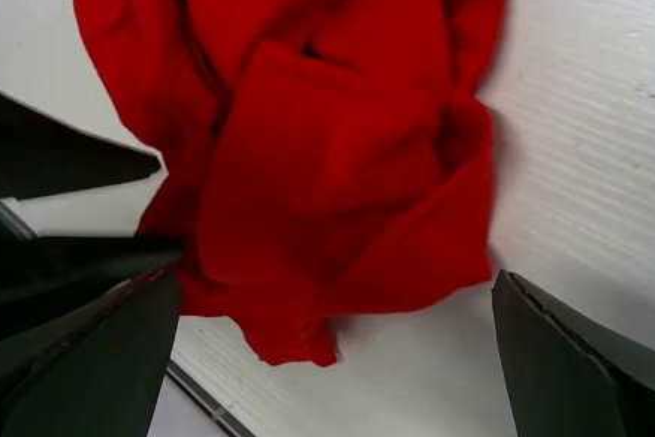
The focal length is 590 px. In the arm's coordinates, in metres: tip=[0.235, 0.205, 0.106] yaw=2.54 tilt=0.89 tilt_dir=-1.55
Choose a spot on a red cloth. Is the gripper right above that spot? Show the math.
Red cloth: at (289, 11)
Where the gripper would land: (466, 232)
Error right in the image ≈ -0.041 m
Error up in the image ≈ 0.072 m
Image right, in the arm's axes = (cos(yaw), sin(yaw)) = (cos(2.54), sin(2.54)) = (-0.824, 0.566)
Image up, in the arm's axes = (-sin(yaw), cos(yaw)) = (-0.566, -0.824)
Move = error right × image right + error up × image up = -0.041 × (-0.824, 0.566) + 0.072 × (-0.566, -0.824) = (-0.007, -0.083) m
New position = tip + move = (0.235, 0.205) + (-0.007, -0.083) = (0.228, 0.122) m
Length of the move = √((-0.007)² + (-0.083)²) = 0.083 m
Lined up (within 0.02 m)? 0.083 ≥ 0.02, so no
